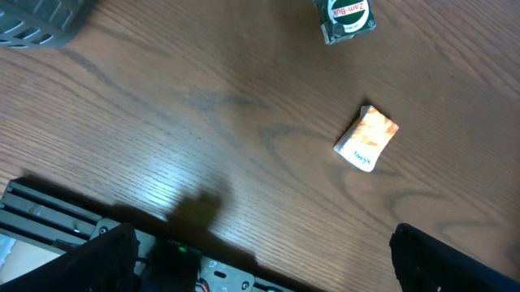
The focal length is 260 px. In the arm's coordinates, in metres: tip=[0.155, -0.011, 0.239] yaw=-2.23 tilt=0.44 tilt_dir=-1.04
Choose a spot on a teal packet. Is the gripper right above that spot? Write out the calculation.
Teal packet: at (347, 20)
Spot straight below the gripper: (227, 161)
Error right in the picture ~ 0.144 m
Error up in the picture ~ 0.178 m
Picture right, in the arm's axes = (cos(yaw), sin(yaw)) = (cos(-2.23), sin(-2.23)) = (-0.612, -0.790)
Picture up, in the arm's axes = (-sin(yaw), cos(yaw)) = (0.790, -0.612)
Move = error right * picture right + error up * picture up = 0.144 * (-0.612, -0.790) + 0.178 * (0.790, -0.612) = (0.052, -0.223) m
Target = tip + move = (0.155, -0.011) + (0.052, -0.223) = (0.207, -0.234) m
Distance to move = sqrt(0.052**2 + (-0.223)**2) = 0.229 m
Lined up (within 0.02 m)? 0.229 >= 0.02, so no
